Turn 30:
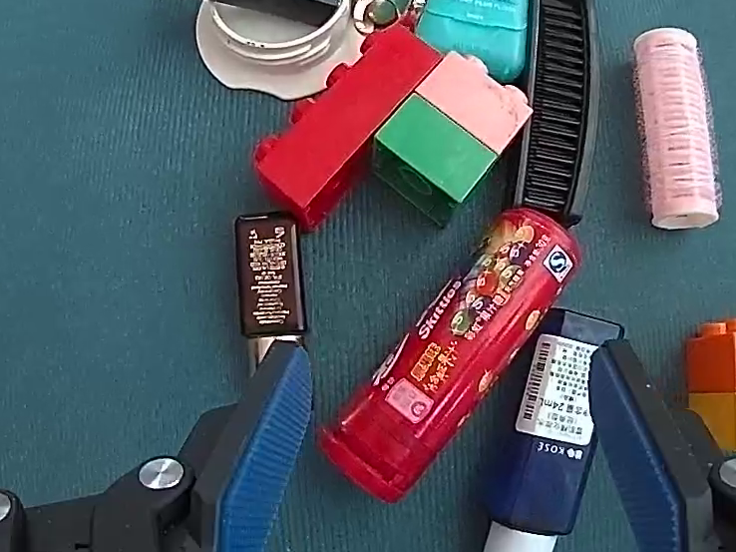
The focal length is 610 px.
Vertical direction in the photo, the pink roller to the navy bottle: down.
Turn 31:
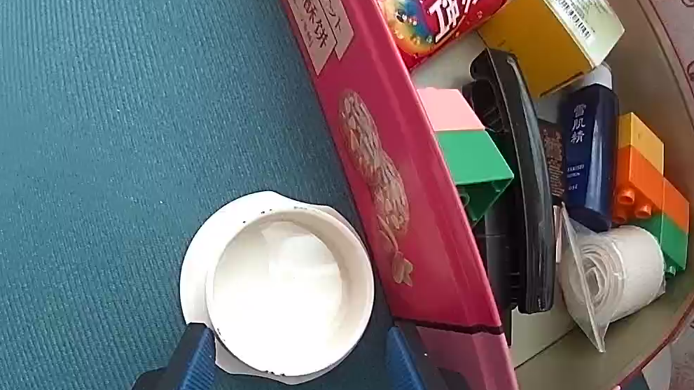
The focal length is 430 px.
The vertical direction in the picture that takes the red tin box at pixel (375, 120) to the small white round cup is down.
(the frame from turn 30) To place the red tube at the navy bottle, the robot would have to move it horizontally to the right in the image.
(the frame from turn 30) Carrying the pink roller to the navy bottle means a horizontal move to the left in the frame.
